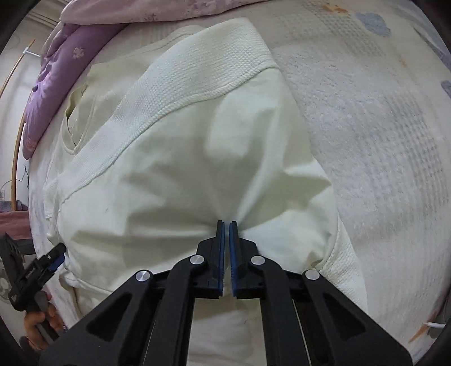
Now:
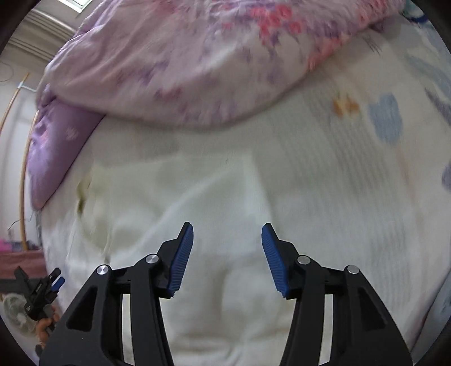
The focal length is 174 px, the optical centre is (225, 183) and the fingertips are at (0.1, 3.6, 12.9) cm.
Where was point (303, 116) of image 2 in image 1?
[296, 8]
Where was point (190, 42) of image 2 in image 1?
out of view
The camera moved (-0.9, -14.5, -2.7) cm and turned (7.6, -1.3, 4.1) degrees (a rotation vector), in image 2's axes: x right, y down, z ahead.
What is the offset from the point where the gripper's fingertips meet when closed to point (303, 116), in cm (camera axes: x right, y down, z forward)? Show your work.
Match in image 1: (296, 8)
Lens distortion: too large to triangulate
Estimated depth ≈ 17.7 cm
Right of the camera ≈ 9.1 cm
Down from the camera ≈ -7.8 cm
Offset = (right, down, depth) - fingertips = (9.1, -7.8, 17.7) - (0.1, 3.6, 12.9) = (9.0, -11.4, 4.8) cm
Between the fingers? no
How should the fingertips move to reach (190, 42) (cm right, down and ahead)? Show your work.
Match in image 1: out of view, so can't triangulate
Estimated depth ≈ 18.3 cm
Right of the camera ≈ -4.9 cm
Down from the camera ≈ -20.2 cm
Offset = (right, down, depth) - fingertips = (-4.9, -20.2, 18.3) - (0.1, 3.6, 12.9) = (-5.0, -23.8, 5.4) cm
Between the fingers? no
